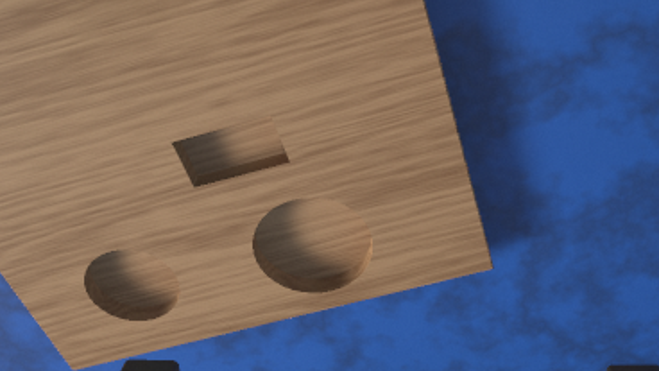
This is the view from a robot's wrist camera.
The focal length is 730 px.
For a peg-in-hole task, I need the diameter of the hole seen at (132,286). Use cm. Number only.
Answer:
3
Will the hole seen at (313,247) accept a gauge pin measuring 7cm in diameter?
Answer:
no
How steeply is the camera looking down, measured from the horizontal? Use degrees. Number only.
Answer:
57
